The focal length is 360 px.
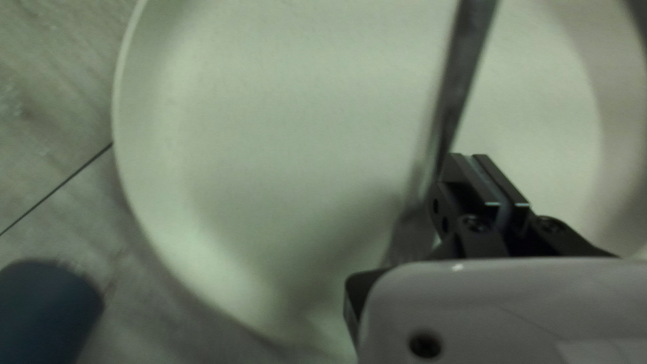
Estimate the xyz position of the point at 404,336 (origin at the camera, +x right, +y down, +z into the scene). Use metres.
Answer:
(0.015, 0.029, 0.067)

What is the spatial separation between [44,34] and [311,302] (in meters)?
0.17

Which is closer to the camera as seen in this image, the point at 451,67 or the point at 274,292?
the point at 451,67

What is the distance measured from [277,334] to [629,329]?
17.0cm

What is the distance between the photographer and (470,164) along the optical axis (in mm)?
140

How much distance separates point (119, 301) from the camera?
8.32 inches

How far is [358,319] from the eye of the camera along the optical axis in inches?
3.45

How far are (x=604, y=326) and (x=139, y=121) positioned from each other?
0.506 feet

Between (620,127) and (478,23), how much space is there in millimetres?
79

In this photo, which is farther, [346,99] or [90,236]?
[90,236]

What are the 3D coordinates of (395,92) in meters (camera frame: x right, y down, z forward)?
(0.030, -0.035, 0.144)

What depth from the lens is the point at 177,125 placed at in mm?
149

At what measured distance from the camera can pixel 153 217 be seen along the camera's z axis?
166 millimetres

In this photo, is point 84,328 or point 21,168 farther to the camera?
point 84,328

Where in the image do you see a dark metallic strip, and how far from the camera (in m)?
(466, 57), 0.137 m

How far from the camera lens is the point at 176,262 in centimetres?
17.6

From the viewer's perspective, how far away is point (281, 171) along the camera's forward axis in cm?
16.3

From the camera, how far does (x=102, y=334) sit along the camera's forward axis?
228mm
